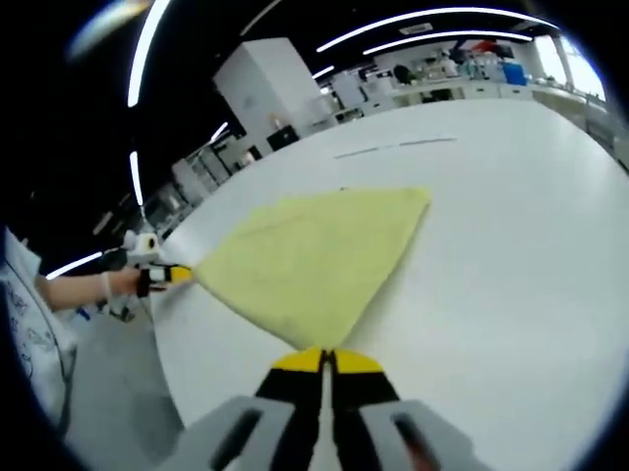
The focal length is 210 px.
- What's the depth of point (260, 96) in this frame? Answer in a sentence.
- The picture puts point (260, 96) at a depth of 2.1 metres.
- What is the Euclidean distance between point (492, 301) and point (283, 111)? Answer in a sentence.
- From point (492, 301) to point (283, 111) it is 2.9 metres.
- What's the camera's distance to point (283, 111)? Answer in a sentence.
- From where the picture was taken, point (283, 111) is about 2.2 metres away.
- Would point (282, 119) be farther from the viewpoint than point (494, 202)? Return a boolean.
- True
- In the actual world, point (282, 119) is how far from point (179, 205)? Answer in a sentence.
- Point (282, 119) and point (179, 205) sit about 4.1 metres from each other.
